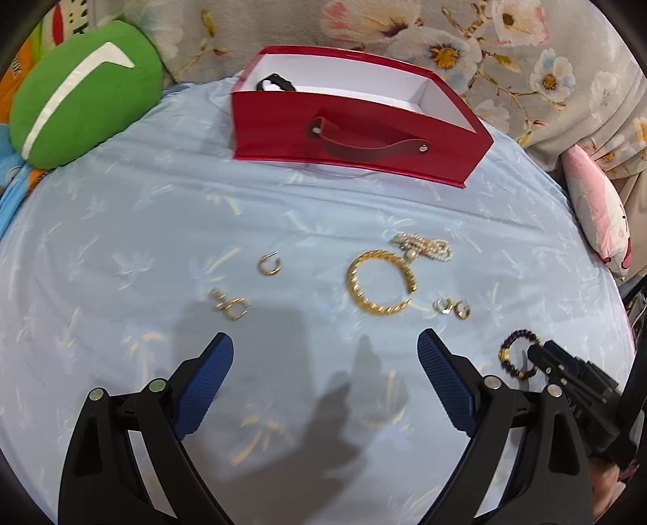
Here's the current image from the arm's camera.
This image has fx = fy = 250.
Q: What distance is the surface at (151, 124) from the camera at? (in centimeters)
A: Around 29.6 cm.
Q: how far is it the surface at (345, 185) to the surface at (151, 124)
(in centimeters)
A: Around 34.9 cm.
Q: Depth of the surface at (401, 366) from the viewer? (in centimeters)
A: Around 16.3 cm.
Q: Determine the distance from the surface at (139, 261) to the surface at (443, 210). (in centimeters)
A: Around 32.7 cm.
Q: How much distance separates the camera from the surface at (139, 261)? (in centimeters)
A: Around 17.4 cm.
